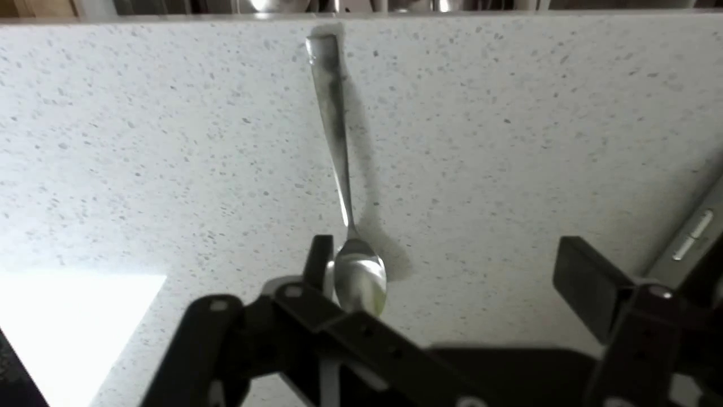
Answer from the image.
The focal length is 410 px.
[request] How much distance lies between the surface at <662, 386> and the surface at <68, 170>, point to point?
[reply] about 32.1 centimeters
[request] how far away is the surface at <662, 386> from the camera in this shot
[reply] about 7.3 centimeters
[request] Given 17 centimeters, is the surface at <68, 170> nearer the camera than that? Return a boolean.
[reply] false
